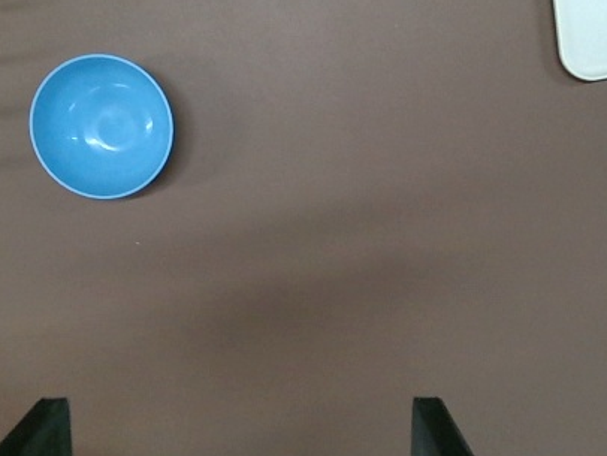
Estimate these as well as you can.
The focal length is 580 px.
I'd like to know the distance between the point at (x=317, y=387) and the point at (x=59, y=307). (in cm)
They're about 28.9 centimetres apart.
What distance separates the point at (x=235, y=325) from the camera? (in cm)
61.9 centimetres, roughly.
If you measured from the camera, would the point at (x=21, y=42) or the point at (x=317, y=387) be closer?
Pretty sure it's the point at (x=21, y=42).
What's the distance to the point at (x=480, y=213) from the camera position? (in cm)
It's 60.3 centimetres away.
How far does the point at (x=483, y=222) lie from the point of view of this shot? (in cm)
About 60.5 centimetres.
